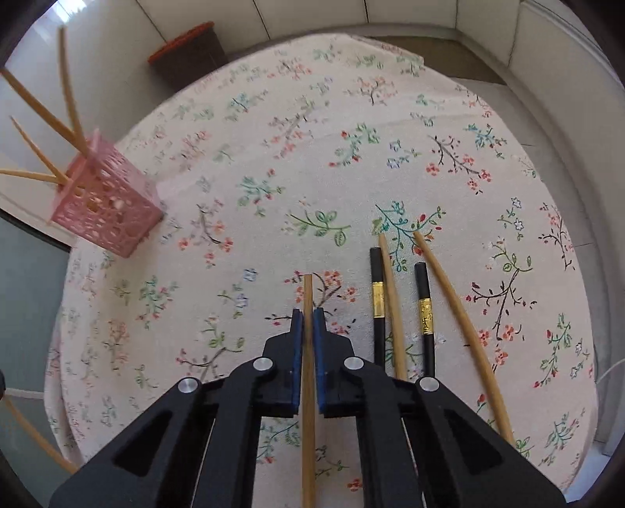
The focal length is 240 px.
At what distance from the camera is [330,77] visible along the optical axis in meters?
0.212

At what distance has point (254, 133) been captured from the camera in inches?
8.08

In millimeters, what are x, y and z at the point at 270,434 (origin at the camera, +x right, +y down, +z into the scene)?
(-26, 113, 118)

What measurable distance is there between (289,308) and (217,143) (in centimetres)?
18.2

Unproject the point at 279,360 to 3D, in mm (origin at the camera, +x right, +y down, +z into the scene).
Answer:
(-12, 37, 79)

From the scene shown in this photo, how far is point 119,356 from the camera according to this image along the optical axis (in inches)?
6.32

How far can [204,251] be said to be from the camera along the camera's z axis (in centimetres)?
17.2

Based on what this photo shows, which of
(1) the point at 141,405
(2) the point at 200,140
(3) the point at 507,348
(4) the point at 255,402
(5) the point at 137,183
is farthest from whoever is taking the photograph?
(2) the point at 200,140

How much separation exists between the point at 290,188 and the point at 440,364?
6.08 inches

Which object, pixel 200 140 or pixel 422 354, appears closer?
pixel 422 354

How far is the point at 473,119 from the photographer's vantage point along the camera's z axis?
160 millimetres

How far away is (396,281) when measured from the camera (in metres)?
0.135

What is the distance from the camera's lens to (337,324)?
0.134m

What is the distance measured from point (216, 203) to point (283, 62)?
8.39 inches

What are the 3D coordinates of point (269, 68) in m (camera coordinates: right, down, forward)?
(-0.054, -0.236, 0.235)

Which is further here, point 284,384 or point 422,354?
point 422,354

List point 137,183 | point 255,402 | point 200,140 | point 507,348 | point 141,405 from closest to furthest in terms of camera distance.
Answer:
point 255,402, point 507,348, point 141,405, point 137,183, point 200,140

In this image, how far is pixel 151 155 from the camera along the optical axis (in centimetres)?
24.4

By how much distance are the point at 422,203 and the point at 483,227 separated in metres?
0.047

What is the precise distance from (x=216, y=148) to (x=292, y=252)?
14.5 centimetres

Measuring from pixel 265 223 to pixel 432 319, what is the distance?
12.5 cm

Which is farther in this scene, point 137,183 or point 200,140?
point 200,140

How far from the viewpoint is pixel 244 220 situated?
6.80 inches
